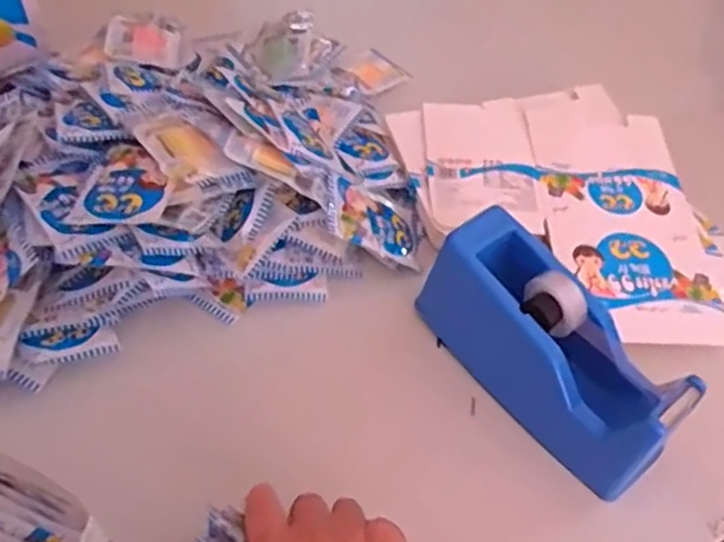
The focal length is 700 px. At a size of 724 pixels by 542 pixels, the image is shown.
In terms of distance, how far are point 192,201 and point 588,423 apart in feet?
1.06

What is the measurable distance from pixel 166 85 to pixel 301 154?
0.14m

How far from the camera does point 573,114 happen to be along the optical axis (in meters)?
0.69

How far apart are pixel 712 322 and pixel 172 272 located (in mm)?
430

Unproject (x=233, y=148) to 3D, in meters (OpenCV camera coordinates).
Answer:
(-0.096, -0.092, 0.530)

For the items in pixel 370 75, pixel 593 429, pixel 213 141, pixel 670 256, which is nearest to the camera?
pixel 593 429

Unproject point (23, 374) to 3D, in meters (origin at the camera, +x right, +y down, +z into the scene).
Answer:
(-0.228, 0.070, 0.482)

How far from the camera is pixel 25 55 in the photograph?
692 millimetres

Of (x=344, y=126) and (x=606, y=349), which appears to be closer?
(x=606, y=349)

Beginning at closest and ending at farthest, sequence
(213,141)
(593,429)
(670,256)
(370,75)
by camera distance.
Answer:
(593,429)
(213,141)
(670,256)
(370,75)

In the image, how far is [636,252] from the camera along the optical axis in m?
0.60

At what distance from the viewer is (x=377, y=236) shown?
1.853 ft

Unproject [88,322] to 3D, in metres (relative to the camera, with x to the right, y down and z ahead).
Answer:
(-0.197, 0.037, 0.514)

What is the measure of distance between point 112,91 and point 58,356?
0.21 m

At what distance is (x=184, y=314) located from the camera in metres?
0.53

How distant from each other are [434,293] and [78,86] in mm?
344

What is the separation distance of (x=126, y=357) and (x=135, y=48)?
0.31m

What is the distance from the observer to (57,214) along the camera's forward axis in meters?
0.50

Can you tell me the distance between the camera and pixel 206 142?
54.0cm

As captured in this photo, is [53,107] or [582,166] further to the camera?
[582,166]

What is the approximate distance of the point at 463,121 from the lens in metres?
0.67

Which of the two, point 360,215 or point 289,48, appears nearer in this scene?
point 360,215

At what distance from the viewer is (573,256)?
58.7 centimetres
